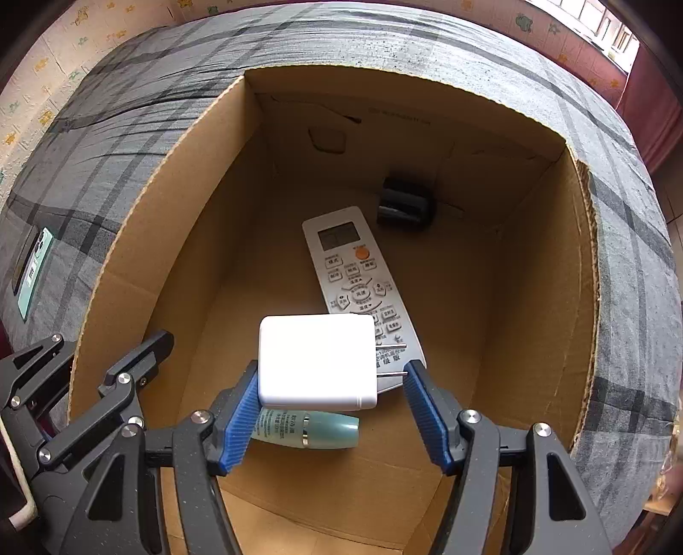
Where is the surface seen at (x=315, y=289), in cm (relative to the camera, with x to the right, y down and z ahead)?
(-1.6, -0.5, 19.2)

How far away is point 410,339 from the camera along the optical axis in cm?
15.5

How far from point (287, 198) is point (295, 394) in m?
0.171

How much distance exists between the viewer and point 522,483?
5.1 centimetres

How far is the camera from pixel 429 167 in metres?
0.166

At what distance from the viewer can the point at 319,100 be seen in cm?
13.9

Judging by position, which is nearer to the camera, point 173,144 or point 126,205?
point 126,205

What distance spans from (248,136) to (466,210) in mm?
178

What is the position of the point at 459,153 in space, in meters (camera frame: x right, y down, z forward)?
(0.082, -0.095, 0.143)

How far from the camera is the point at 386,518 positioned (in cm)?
14.4

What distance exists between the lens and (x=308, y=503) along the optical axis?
151mm

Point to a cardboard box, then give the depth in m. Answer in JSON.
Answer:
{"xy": [533, 273], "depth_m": 0.128}

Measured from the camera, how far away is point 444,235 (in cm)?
19.7

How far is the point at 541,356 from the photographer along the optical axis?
10.0cm

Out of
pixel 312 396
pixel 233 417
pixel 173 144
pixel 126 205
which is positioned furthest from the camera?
pixel 173 144

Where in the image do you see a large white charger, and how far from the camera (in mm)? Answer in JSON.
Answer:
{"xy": [318, 361], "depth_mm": 105}

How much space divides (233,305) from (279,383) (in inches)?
4.41

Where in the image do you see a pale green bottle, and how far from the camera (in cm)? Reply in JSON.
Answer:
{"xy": [311, 429], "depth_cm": 14.3}

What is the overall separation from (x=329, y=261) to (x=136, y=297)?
12.5 centimetres

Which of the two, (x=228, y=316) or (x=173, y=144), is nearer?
(x=228, y=316)

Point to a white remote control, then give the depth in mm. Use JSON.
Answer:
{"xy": [354, 278], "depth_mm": 174}
